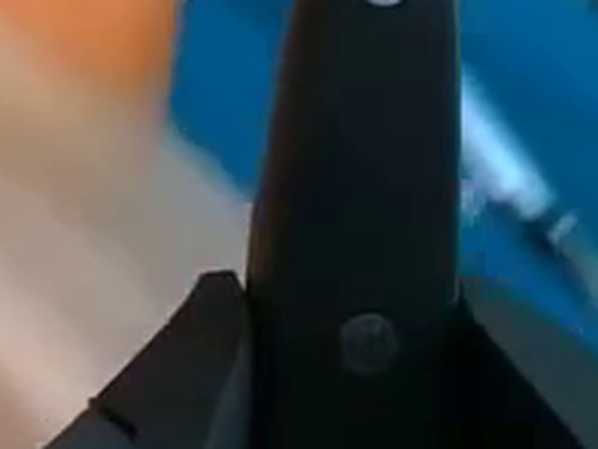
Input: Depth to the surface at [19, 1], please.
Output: 39cm.
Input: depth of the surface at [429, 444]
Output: 9cm.
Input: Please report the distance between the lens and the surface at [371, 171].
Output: 9cm.
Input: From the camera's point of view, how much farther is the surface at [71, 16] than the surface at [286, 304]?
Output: 29cm.
